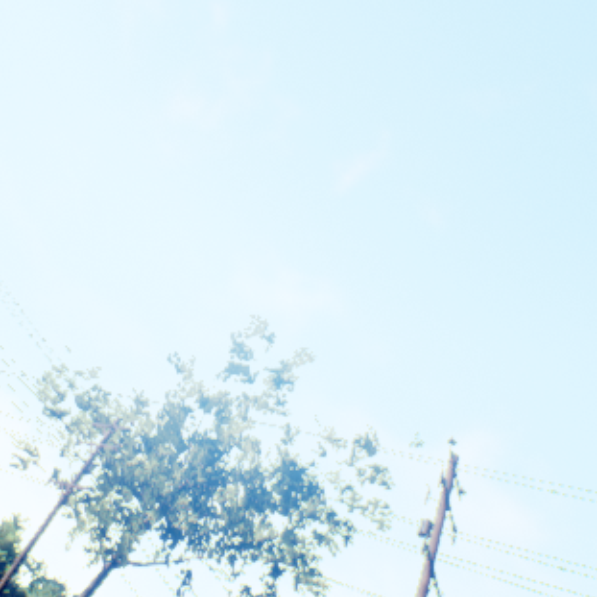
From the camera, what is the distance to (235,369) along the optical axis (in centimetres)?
2849

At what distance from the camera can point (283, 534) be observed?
1213 inches

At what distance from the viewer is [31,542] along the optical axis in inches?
749

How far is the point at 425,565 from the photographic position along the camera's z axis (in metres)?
14.6

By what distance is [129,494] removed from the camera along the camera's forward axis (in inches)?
1316

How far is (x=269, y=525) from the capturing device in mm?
31246
